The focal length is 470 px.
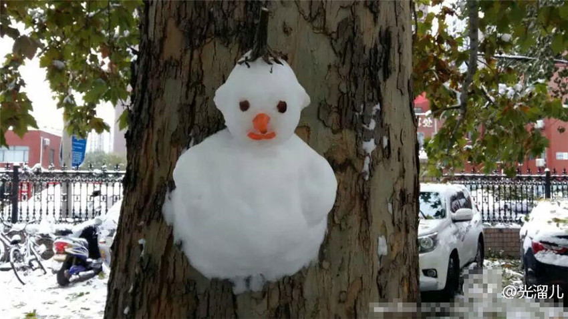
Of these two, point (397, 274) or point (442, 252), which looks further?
point (442, 252)

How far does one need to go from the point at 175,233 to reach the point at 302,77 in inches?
22.1

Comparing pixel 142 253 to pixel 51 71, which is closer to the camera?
pixel 142 253

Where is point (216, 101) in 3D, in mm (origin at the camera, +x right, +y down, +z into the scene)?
(-180, -153, 1256)

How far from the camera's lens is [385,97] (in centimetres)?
143

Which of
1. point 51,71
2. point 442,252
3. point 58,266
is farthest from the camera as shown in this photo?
point 58,266

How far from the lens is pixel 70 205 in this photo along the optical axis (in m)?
9.85

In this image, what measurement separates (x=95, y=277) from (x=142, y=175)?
21.9 feet

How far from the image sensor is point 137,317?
1.36 m

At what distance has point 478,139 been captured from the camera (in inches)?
253

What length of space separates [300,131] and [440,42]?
3.59 m

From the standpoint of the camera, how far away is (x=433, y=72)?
4.57 m

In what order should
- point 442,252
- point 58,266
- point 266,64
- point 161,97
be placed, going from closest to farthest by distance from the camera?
1. point 266,64
2. point 161,97
3. point 442,252
4. point 58,266

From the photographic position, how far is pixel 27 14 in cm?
375

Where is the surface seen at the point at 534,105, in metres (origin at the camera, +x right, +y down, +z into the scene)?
(2.51, -0.54, 4.75)

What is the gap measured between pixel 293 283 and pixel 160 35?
2.75ft

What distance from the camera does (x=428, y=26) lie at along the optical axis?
4801mm

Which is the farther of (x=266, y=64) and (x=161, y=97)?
(x=161, y=97)

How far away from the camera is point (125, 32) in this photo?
439 centimetres

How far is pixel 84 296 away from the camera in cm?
645

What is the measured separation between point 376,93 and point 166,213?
70cm

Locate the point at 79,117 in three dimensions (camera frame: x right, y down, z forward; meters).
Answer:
(-2.12, -0.44, 4.93)

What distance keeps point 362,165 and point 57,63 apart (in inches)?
135
